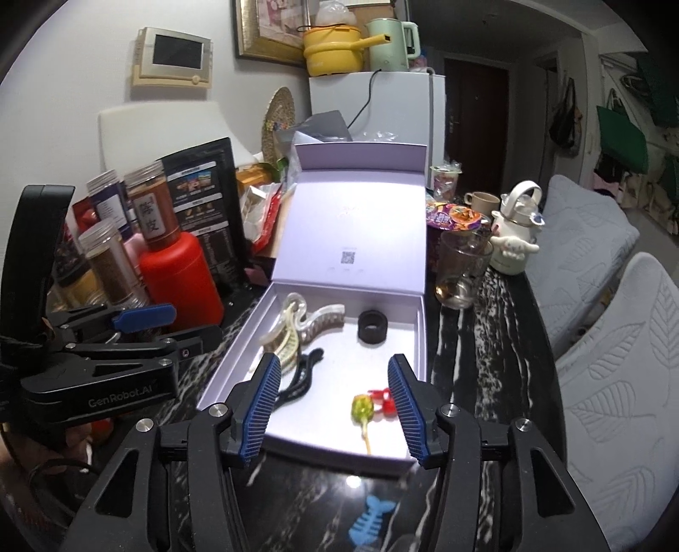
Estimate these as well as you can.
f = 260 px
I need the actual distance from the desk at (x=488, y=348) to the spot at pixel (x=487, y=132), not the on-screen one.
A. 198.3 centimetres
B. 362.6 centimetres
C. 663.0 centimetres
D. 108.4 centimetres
B
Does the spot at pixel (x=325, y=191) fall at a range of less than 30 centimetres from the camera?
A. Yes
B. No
B
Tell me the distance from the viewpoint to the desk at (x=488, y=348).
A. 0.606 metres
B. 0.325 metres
B
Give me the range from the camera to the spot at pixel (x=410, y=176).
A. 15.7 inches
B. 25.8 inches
A
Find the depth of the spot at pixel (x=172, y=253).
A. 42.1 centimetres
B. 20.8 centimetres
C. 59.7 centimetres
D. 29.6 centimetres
D
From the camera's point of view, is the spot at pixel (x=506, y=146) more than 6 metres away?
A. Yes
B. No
B
